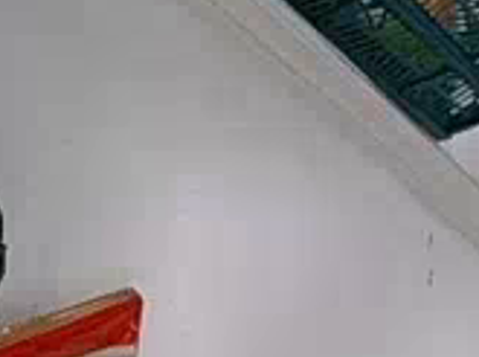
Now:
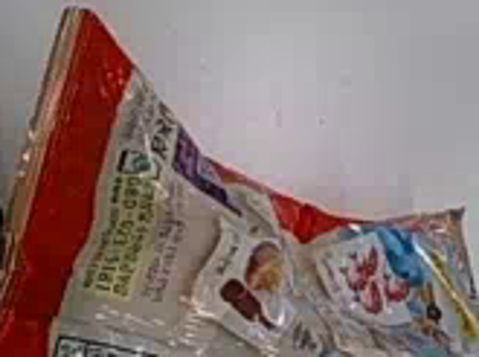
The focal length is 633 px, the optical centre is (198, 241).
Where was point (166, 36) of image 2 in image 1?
hidden
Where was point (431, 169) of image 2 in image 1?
out of view
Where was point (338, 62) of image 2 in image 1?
out of view
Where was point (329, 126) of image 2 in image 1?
out of view
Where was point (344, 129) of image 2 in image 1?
out of view
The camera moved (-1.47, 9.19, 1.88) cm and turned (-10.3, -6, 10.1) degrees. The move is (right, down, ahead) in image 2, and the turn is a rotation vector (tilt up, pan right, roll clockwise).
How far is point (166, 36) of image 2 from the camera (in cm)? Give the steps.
Match in image 1: hidden, so can't triangulate
Depth by eye ≈ 26.9 cm
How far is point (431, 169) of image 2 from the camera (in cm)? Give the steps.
Match in image 1: out of view, so can't triangulate
Depth by eye ≈ 36.1 cm
